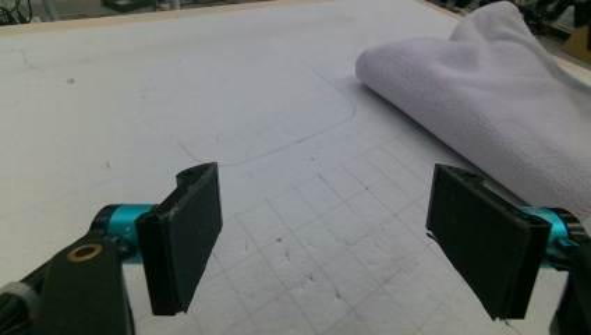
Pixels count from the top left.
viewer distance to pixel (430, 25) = 431 mm
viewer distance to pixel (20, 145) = 177 mm
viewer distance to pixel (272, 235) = 158 mm
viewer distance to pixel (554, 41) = 2657 mm
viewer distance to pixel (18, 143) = 178 mm
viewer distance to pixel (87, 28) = 288 mm
